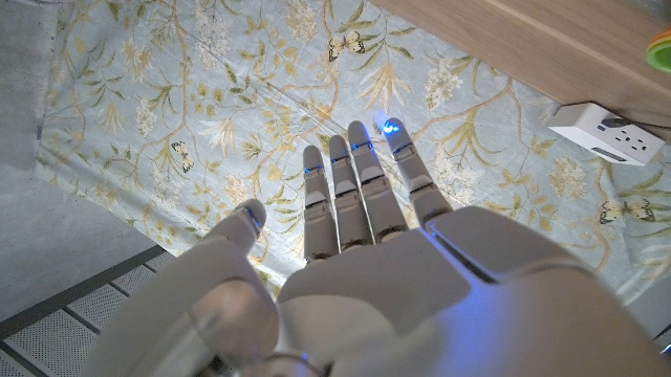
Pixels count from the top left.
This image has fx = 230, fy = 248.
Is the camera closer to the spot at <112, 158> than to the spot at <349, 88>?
nope
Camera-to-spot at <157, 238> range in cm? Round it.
74 cm
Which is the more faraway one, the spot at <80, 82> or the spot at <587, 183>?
the spot at <80, 82>
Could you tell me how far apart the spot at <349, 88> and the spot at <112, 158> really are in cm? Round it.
76 cm
